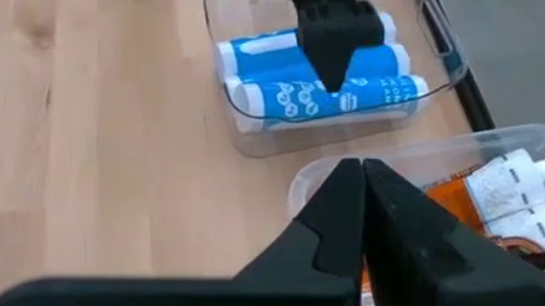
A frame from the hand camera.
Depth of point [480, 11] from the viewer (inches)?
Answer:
71.8 inches.
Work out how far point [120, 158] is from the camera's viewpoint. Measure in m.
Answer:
Maybe 0.512 meters.
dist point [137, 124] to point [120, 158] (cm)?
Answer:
Roughly 4.3 centimeters.
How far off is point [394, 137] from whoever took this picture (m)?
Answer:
0.559 meters, roughly.
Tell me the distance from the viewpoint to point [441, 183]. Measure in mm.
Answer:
Depth: 417 millimeters.
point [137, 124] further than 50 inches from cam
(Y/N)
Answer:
N.
